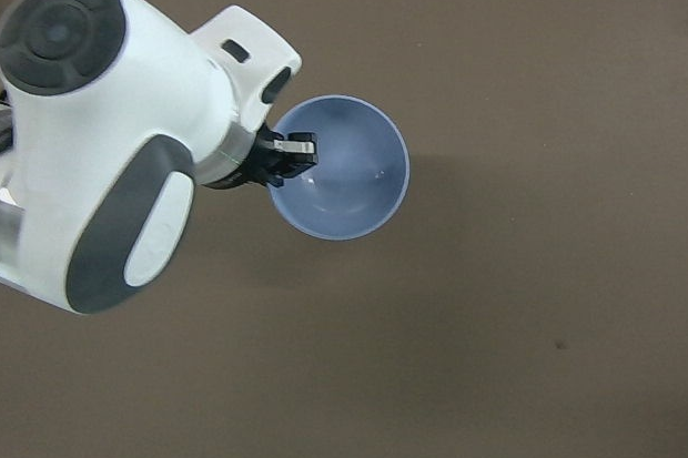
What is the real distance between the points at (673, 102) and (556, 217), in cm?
18.9
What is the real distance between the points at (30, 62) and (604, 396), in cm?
67.4
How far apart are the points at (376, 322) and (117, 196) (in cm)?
47.8
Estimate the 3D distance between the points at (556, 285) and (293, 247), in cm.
29.5
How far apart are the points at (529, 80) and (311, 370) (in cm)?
40.7
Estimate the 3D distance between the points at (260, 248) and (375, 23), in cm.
28.7
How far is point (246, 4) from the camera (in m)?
0.881
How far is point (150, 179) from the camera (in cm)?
41.5
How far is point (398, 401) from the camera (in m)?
0.828
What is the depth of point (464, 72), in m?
0.872
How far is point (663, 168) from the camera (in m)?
0.852
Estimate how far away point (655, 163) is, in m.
0.852
